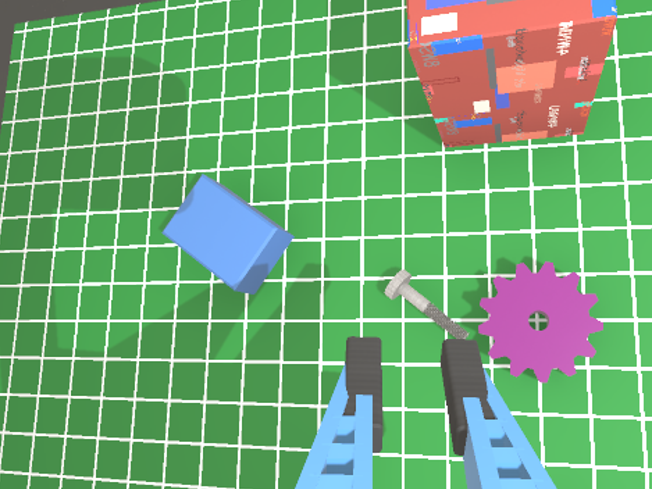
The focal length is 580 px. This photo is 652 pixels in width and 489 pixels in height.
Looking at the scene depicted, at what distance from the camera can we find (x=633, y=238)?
23.9 centimetres

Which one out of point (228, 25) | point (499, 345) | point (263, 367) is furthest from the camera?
point (228, 25)

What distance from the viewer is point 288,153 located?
0.980ft

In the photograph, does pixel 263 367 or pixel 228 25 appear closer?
pixel 263 367

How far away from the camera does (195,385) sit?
0.293m

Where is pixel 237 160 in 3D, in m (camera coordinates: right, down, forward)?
(-0.047, -0.044, 0.308)

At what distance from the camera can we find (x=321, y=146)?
293mm

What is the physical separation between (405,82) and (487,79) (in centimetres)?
8.7

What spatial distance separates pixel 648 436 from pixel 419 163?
15.4cm

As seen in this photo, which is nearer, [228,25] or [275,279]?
[275,279]

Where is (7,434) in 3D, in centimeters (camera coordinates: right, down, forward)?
(-17.1, 10.2, 32.3)

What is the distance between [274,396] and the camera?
27.8 cm

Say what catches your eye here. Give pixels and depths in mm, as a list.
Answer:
- box (509, 61): 189 mm
- block (227, 235): 275 mm
- gear (559, 313): 227 mm
- bolt (423, 303): 253 mm

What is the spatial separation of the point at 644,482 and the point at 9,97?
1.303 ft

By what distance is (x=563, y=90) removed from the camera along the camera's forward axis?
0.210 metres

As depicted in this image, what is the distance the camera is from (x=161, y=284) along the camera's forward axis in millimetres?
309

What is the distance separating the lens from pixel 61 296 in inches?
12.91

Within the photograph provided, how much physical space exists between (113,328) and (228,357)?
70 millimetres
